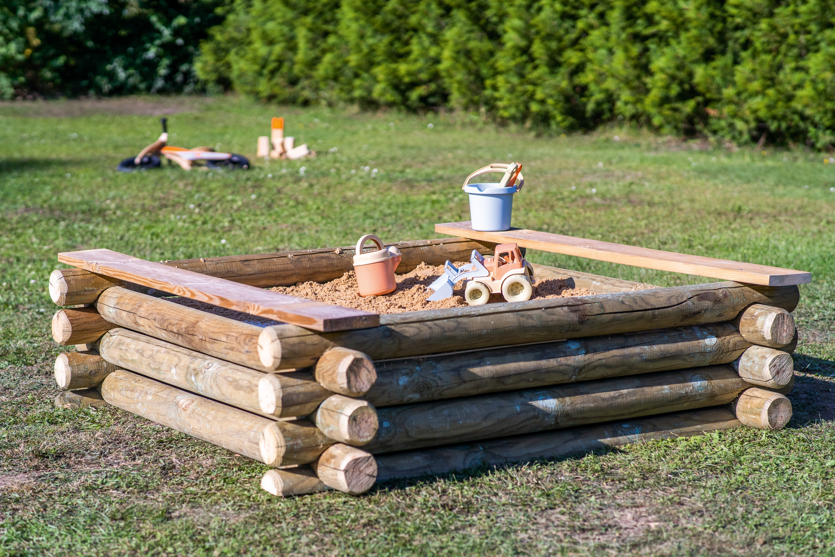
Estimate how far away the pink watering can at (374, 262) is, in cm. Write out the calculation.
Edges: (372, 234), (372, 295)
Physical size ~ 31.9 cm
Apparent size = 295 - 234 = 61 px
Focal length ~ 850 px
Distance from the camera = focal length * physical size / apparent size = 850 * 31.9 / 61 = 444.5 cm
